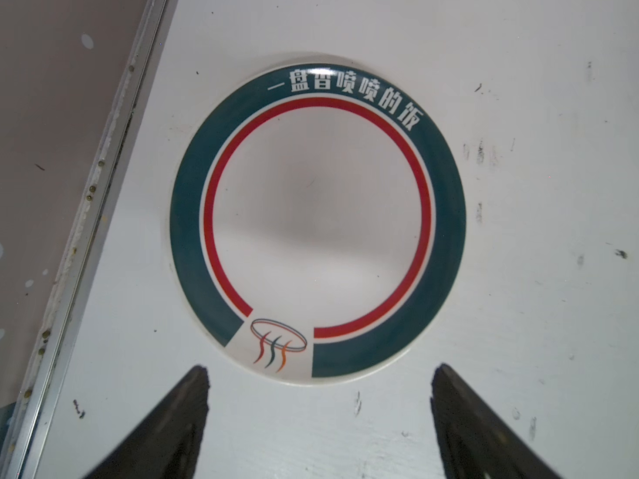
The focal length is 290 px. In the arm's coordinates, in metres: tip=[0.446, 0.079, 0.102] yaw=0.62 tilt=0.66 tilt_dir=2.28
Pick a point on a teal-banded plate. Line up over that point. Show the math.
Teal-banded plate: at (316, 218)
Where the gripper would land: (324, 330)
Offset right in the image ≈ -0.006 m
Offset up in the image ≈ 0.064 m
Image right, in the arm's axes = (cos(yaw), sin(yaw)) = (cos(0.62), sin(0.62)) = (0.814, 0.581)
Image up, in the arm's axes = (-sin(yaw), cos(yaw)) = (-0.581, 0.814)
Move = offset right * image right + offset up * image up = -0.006 * (0.814, 0.581) + 0.064 * (-0.581, 0.814) = (-0.042, 0.049) m
Target = tip + move = (0.446, 0.079) + (-0.042, 0.049) = (0.404, 0.128) m
Distance to move = sqrt((-0.042)^2 + 0.049^2) = 0.065 m
Already lined up (within 0.02 m)? 0.065 >= 0.02, so no
